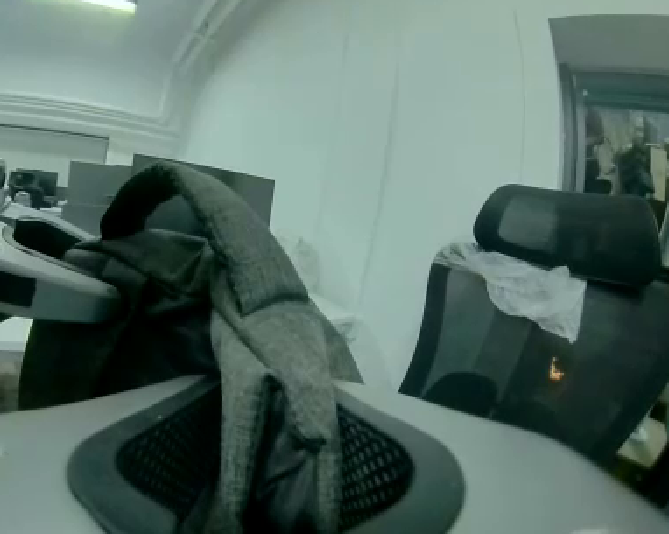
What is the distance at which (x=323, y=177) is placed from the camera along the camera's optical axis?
1217mm

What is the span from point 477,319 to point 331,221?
763 millimetres

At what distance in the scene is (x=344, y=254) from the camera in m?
1.116

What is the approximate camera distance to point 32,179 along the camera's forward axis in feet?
4.911

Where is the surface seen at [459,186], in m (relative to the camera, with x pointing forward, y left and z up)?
(0.778, -0.385, 0.236)

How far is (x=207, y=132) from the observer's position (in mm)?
2510

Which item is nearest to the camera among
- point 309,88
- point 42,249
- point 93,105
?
point 42,249

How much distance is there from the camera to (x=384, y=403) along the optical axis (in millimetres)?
90

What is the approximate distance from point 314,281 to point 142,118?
11.058 feet

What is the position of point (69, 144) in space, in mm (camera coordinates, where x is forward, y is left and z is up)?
(2085, 3276, 1565)

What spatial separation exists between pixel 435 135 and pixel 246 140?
4.879 feet

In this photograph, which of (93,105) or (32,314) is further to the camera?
(93,105)

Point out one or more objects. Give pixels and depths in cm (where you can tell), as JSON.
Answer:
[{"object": "chair", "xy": [617, 349]}, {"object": "cloth", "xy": [240, 335], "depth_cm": 9.7}]

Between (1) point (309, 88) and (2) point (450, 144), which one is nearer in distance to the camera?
(2) point (450, 144)

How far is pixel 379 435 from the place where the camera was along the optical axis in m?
0.078

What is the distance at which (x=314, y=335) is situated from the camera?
103 mm

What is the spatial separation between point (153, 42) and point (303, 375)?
4181 mm

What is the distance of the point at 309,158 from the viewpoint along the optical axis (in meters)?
1.287
